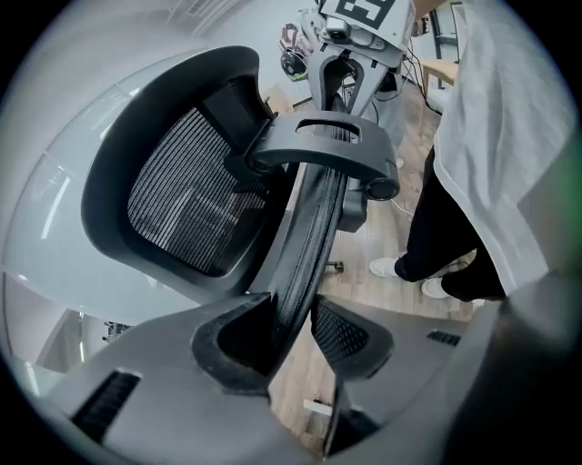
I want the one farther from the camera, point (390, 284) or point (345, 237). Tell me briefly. Between point (390, 284) and point (345, 237), the one lying at greater depth is point (345, 237).
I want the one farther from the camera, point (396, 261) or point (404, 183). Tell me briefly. Between point (396, 261) and point (404, 183), the one lying at greater depth is point (404, 183).
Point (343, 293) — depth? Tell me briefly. The range from the camera to point (343, 293) is 79.1 centimetres.
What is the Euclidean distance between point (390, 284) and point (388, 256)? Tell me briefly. The distance of point (390, 284) from point (388, 256) is about 17.5 centimetres.
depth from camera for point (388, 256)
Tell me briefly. The depth of point (388, 256) is 75.3 centimetres.
